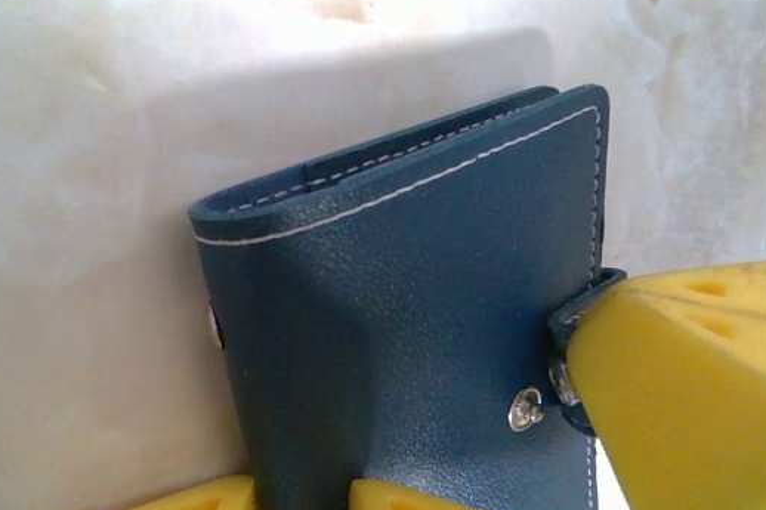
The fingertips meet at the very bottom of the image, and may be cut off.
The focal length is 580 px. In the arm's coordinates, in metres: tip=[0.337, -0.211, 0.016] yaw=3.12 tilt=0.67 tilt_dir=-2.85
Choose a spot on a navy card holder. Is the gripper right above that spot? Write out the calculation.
Navy card holder: at (407, 286)
Going straight down, the gripper lands at: (305, 502)
Offset right in the image ≈ 0.009 m
Offset up in the image ≈ 0.037 m
Image right, in the arm's axes = (cos(yaw), sin(yaw)) = (cos(3.12), sin(3.12)) = (-1.000, 0.022)
Image up, in the arm's axes = (-sin(yaw), cos(yaw)) = (-0.022, -1.000)
Move = offset right · image right + offset up · image up = 0.009 · (-1.000, 0.022) + 0.037 · (-0.022, -1.000) = (-0.010, -0.037) m
New position = tip + move = (0.337, -0.211) + (-0.010, -0.037) = (0.327, -0.248) m
Distance to move = √((-0.010)² + (-0.037)²) = 0.038 m
Lined up (within 0.02 m)? 0.038 ≥ 0.02, so no
